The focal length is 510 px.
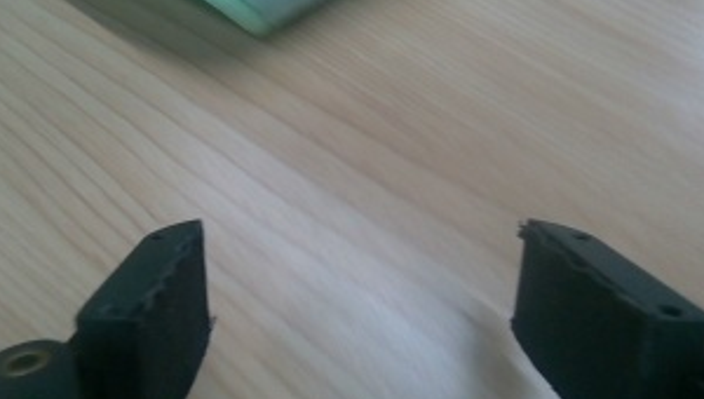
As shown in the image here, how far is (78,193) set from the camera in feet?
0.46

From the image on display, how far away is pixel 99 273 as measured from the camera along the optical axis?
0.13 m

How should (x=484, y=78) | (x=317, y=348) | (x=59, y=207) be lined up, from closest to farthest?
1. (x=317, y=348)
2. (x=59, y=207)
3. (x=484, y=78)

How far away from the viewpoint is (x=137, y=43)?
17.1cm

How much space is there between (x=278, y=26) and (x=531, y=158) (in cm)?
9.2

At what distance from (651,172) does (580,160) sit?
18 mm

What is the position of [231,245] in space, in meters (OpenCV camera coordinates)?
(-0.032, 0.012, 0.131)

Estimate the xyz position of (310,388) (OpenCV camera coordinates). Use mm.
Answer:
(-9, 43, 113)

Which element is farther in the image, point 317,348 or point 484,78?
point 484,78

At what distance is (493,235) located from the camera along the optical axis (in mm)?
132

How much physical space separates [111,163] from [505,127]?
0.11m

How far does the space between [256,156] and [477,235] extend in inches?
2.54

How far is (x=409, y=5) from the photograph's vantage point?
17.7 cm

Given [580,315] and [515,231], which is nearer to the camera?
[580,315]

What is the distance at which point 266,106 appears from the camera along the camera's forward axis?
0.509 feet

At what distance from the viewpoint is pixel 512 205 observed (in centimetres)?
13.7

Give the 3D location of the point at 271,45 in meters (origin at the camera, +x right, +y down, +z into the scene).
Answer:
(-0.027, -0.050, 0.169)

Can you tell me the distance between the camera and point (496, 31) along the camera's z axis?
0.17m

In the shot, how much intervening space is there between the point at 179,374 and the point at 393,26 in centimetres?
13.3

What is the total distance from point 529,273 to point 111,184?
113 millimetres

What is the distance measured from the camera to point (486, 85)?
0.520ft

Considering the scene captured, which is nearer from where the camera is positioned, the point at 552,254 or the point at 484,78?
the point at 552,254

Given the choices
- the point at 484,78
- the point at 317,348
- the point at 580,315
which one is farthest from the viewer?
the point at 484,78
